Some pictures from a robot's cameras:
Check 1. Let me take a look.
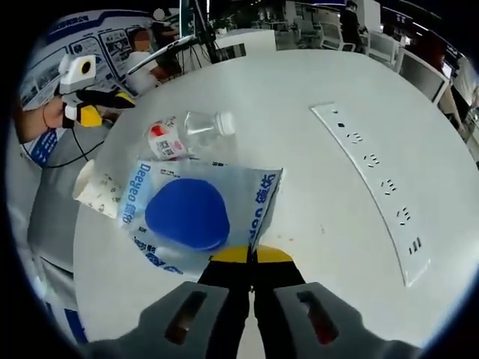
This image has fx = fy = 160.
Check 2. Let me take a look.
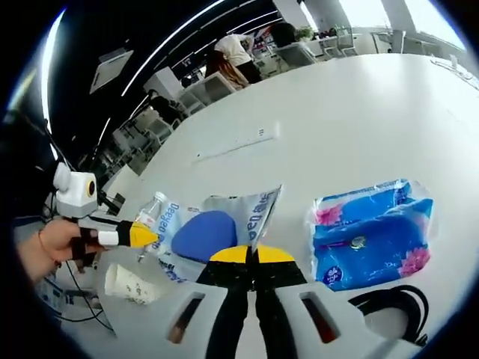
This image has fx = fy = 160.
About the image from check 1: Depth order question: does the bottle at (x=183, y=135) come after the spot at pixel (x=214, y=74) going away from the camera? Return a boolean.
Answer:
False
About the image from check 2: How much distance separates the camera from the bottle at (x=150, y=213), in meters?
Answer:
0.29 metres
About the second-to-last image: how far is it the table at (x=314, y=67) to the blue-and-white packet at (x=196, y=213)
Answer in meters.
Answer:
0.47 metres
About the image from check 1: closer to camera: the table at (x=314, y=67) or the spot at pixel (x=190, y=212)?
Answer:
The spot at pixel (x=190, y=212)
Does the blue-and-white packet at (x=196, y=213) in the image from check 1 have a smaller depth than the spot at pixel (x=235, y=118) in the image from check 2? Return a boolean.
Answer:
True
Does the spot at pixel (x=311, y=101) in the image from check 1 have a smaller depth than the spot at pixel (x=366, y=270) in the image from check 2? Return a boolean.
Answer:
False
